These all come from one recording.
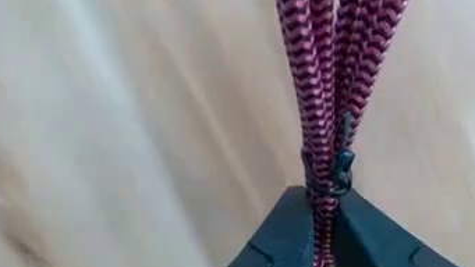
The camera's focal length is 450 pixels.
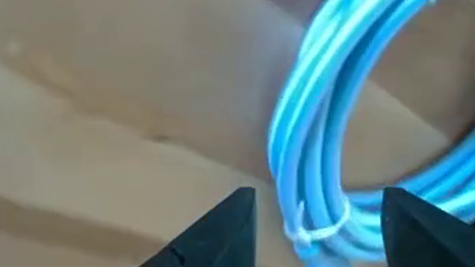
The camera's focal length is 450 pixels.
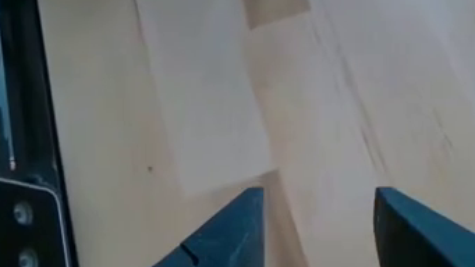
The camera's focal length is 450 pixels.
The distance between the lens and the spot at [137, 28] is 23.5 centimetres.
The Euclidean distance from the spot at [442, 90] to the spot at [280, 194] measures 8.6 centimetres.
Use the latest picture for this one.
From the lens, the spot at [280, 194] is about 19.7 centimetres away.
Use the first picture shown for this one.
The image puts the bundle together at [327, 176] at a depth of 9.3 centimetres.
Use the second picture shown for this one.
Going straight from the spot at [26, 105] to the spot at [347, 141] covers 11.5 centimetres.
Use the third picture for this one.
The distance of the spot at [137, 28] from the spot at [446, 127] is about 15.7 centimetres.
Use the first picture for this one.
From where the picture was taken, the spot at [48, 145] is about 15.1 centimetres away.
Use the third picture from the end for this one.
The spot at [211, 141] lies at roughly 14.4 centimetres from the camera.
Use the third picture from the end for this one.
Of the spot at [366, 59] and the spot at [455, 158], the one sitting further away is the spot at [455, 158].
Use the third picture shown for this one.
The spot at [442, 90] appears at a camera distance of 19.4 centimetres.
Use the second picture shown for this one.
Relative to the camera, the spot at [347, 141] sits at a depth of 18.2 centimetres.
